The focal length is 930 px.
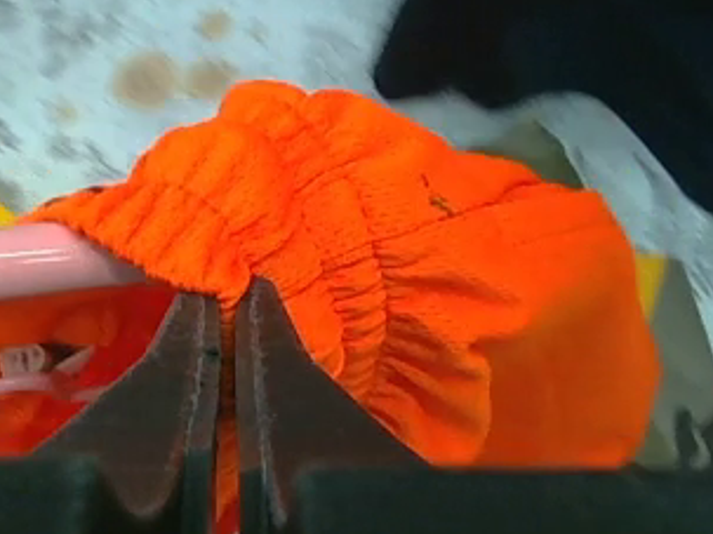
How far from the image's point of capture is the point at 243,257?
0.463ft

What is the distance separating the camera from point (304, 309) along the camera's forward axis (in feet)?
0.48

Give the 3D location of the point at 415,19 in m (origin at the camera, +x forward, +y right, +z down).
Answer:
(0.411, 0.026, -0.110)

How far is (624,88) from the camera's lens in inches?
19.78

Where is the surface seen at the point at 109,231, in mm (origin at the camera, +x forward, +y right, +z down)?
(139, -38, -5)

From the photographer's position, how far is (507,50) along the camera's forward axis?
430 millimetres

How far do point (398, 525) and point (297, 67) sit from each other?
0.52 meters

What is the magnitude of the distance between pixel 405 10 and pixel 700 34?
0.15m

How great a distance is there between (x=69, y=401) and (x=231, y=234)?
6.7 cm

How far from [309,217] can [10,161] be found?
43.0 cm

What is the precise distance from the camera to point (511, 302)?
0.17 metres

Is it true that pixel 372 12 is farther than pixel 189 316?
Yes

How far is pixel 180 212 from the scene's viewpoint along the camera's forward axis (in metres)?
0.14

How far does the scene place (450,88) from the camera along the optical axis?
0.47 meters

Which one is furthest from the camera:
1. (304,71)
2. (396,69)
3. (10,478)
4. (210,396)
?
(304,71)

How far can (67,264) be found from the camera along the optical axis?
14.3 centimetres

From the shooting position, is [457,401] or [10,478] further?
[457,401]

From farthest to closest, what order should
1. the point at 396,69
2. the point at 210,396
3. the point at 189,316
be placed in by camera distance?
1. the point at 396,69
2. the point at 189,316
3. the point at 210,396

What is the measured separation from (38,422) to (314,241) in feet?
0.25

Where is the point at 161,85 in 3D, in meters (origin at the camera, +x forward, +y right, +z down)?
(0.541, -0.117, -0.109)

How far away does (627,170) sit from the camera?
0.51 meters

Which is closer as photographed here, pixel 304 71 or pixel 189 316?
pixel 189 316

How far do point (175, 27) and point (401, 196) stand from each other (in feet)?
1.40
